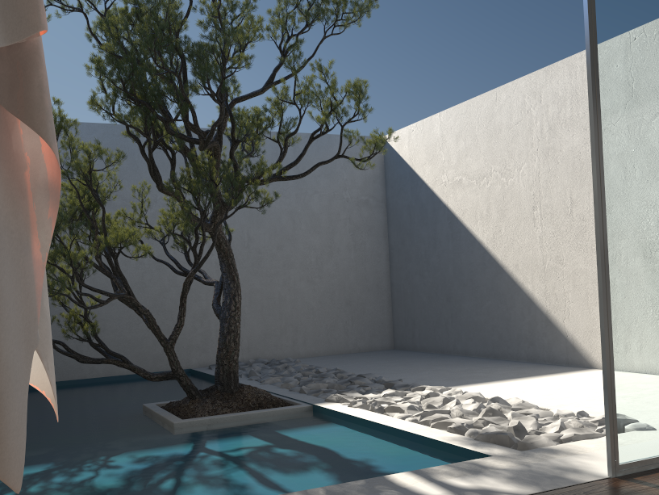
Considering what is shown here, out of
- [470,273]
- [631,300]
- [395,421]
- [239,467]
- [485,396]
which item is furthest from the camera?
[470,273]

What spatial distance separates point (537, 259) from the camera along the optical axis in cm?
686

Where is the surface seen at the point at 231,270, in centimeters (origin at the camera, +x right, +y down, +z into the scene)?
(-73, 17, 529)

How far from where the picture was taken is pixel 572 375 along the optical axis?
5896mm

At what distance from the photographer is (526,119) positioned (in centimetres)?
699

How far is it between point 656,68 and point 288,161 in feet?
19.6

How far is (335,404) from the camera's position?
4.95 metres

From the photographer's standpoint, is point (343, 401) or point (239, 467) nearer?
point (239, 467)

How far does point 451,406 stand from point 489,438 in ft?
3.11

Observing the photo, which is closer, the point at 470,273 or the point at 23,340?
the point at 23,340

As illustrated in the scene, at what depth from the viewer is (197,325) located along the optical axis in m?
8.09

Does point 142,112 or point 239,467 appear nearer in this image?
point 239,467

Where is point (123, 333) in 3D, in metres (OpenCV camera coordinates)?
(-2.26, 0.94, 7.71)

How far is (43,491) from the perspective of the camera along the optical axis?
10.5ft

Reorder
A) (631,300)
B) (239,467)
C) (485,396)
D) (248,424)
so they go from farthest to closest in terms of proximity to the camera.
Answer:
(485,396) > (248,424) > (239,467) > (631,300)

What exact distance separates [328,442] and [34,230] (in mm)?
2955

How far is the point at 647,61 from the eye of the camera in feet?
10.1

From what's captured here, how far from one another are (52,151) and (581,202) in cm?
579

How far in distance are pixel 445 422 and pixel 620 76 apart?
2.00 m

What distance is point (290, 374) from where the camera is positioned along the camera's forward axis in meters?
6.80

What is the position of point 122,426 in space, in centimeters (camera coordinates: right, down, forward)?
(-142, 122, 477)

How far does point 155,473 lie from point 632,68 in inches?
111

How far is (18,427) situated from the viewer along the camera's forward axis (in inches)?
43.0
